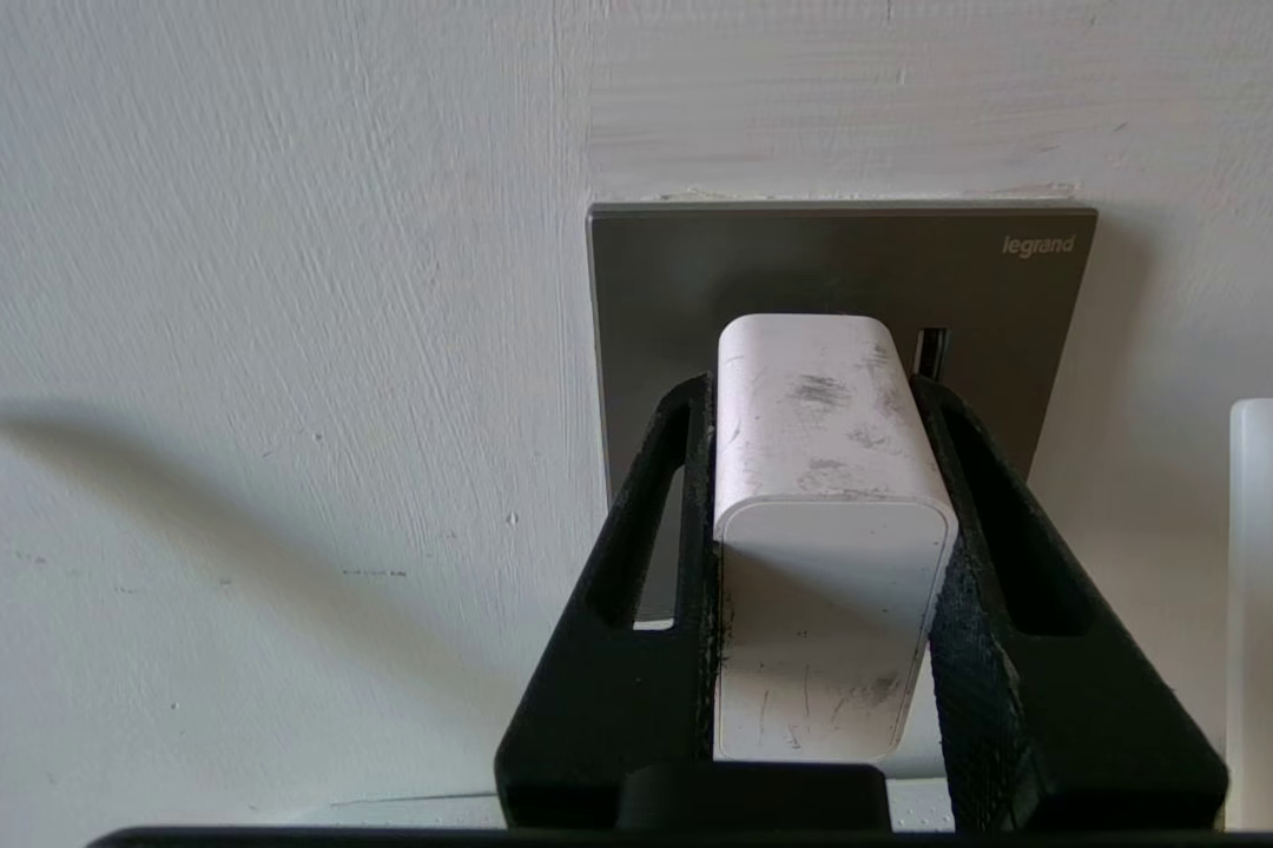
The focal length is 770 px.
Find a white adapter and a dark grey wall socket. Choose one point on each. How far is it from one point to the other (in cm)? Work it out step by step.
White adapter: pixel (836, 528), depth ≈ 9.1 cm
Dark grey wall socket: pixel (962, 272), depth ≈ 13.0 cm
Difference across the image ≈ 4.7 cm
Depth difference = 13.0 - 9.1 = 3.9 cm
Straight-line distance = √(difference across the image² + depth difference²) = √(4.7² + 3.9²) = 6.1 cm
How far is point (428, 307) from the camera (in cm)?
13.3
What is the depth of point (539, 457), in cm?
15.0
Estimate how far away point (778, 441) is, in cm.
9.7
